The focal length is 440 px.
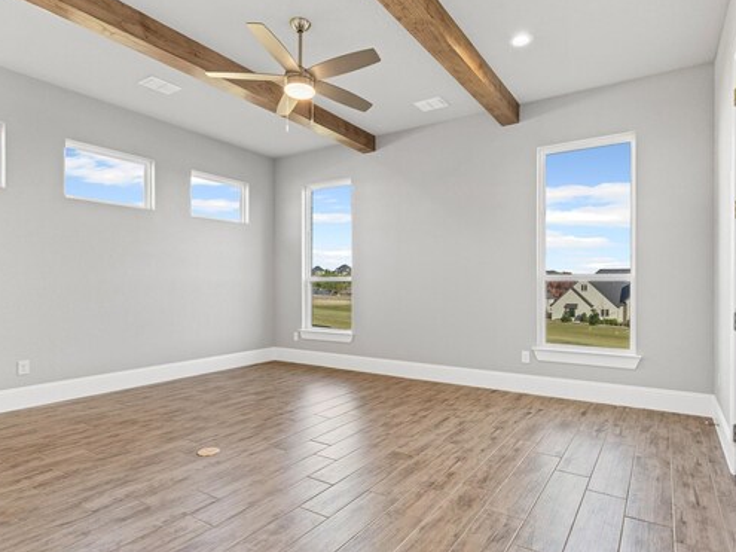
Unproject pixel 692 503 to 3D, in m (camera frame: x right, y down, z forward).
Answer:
(1.65, 1.16, 2.20)

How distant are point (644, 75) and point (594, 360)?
2.66 m

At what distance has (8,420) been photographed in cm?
380

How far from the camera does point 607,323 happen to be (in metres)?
4.23

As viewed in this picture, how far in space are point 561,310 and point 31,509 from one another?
4.35 metres

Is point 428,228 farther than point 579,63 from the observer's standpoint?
Yes

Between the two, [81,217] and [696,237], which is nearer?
[696,237]

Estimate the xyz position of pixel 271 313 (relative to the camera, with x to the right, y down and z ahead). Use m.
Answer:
(-1.45, 0.56, 6.74)

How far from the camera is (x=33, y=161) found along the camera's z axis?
430 centimetres

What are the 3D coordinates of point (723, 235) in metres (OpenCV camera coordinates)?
(2.52, -0.28, 3.05)

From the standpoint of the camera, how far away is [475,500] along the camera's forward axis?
230cm

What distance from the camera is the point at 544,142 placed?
451 centimetres

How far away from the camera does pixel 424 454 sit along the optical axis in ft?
9.67

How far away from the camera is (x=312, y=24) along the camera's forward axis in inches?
129

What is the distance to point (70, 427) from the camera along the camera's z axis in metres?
3.60

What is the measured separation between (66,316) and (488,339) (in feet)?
14.2

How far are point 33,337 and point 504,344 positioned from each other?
4613 millimetres

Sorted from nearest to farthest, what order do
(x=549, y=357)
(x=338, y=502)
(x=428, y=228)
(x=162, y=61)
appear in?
(x=338, y=502) < (x=162, y=61) < (x=549, y=357) < (x=428, y=228)

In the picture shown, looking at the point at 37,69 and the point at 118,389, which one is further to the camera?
the point at 118,389

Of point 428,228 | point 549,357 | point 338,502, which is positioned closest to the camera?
point 338,502

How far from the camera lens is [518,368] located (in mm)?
4589

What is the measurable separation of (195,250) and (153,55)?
2.73 metres

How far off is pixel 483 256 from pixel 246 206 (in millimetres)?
3495
